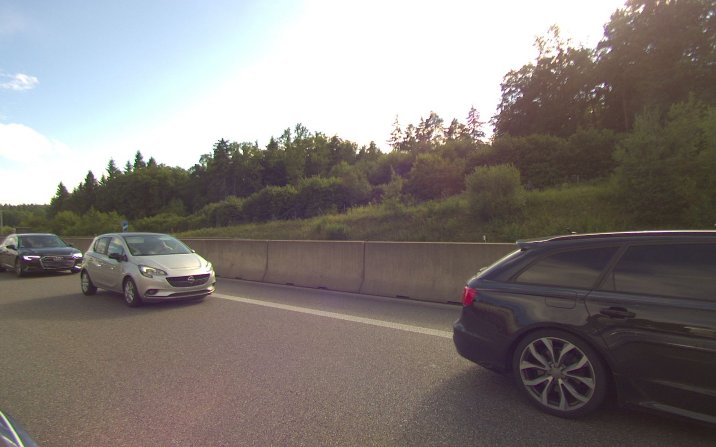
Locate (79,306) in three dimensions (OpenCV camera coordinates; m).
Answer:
(-5.61, 1.63, 8.14)

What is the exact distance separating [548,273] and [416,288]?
5031 millimetres

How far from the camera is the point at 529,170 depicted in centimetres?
3731

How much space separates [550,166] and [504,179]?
10.3 meters

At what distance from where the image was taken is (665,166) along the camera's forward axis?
24540mm

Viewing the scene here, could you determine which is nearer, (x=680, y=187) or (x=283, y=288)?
(x=283, y=288)

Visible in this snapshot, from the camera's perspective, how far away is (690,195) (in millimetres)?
23927

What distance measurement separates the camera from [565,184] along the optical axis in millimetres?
32190

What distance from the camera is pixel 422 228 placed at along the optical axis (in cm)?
3393

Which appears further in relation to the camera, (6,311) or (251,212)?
(251,212)

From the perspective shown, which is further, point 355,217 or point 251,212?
point 251,212

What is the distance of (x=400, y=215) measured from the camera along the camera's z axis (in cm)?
3648

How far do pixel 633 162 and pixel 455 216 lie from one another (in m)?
12.3

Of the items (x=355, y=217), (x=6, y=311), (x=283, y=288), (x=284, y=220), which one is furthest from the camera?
(x=284, y=220)

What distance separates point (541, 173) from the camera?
3667cm

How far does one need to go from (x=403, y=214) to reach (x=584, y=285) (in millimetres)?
33299

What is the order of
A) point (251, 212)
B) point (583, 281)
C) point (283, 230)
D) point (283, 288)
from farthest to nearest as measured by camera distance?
point (251, 212)
point (283, 230)
point (283, 288)
point (583, 281)

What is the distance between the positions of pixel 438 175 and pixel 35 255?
3536cm

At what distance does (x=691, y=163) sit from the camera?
82.7 ft

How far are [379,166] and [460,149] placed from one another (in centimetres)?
1294

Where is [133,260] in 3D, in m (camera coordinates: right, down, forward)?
(-4.51, 0.72, 8.14)

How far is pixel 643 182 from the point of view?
940 inches

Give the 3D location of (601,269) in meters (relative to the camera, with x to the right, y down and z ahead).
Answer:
(1.90, 0.35, 3.32)
